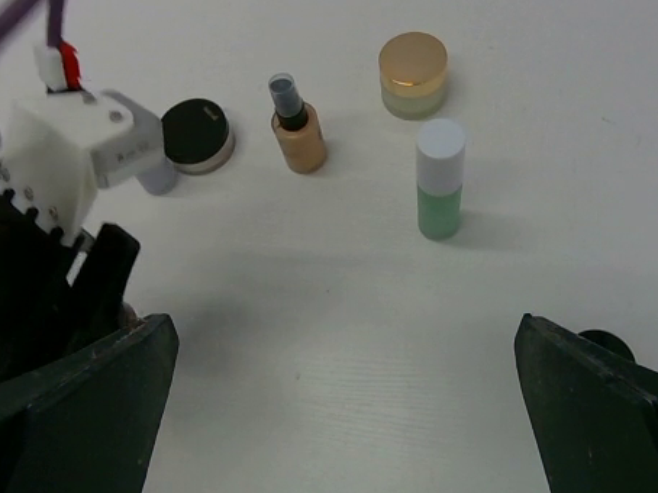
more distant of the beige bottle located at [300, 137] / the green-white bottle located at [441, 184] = beige bottle
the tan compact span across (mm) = 53
